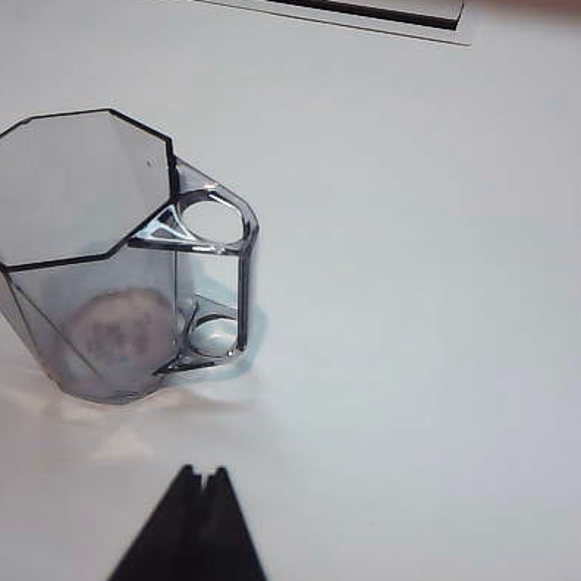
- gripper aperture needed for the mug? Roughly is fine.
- 9cm
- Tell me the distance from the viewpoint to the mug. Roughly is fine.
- 28cm
